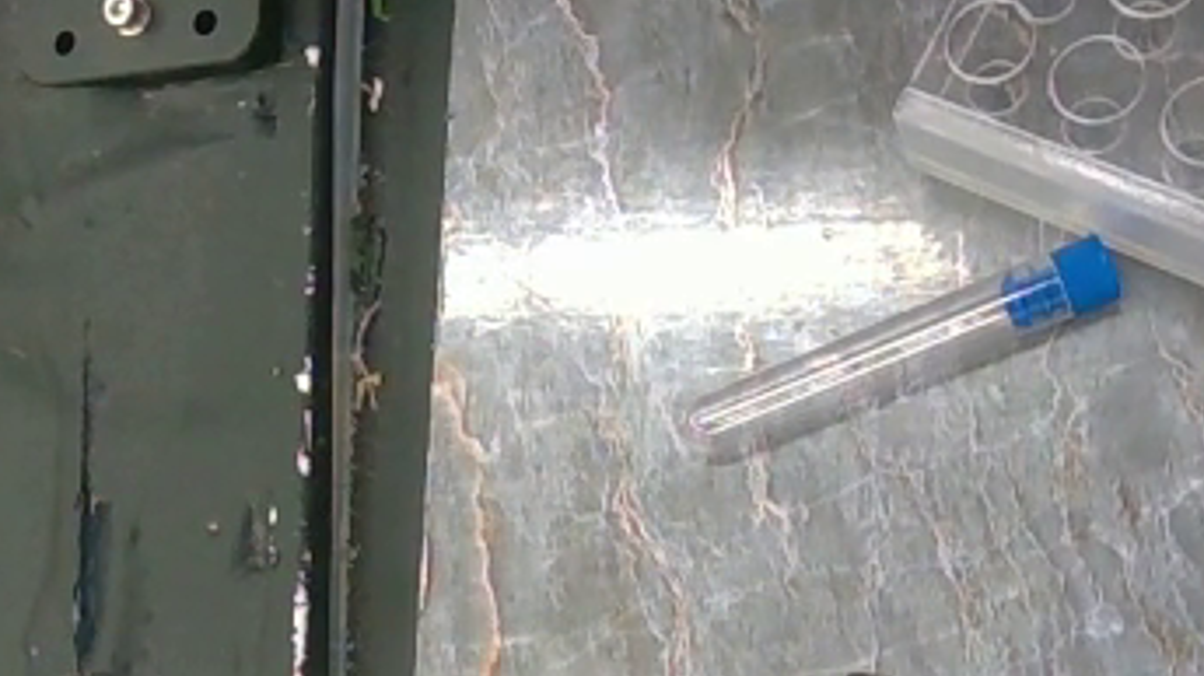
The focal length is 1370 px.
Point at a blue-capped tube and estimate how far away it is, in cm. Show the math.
Position in the image: (1002, 313)
Edge pixels: (694, 440), (1115, 267)
Size in pixels = √((1115 - 694)² + (440 - 267)²) = 455 px
Actual size ≈ 8.4 cm
Depth = focal length × actual size / size in pixels = 1370 × 8.4 / 455 = 25.3 cm
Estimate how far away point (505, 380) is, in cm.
29.8
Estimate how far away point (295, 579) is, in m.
0.315
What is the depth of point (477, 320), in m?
0.301
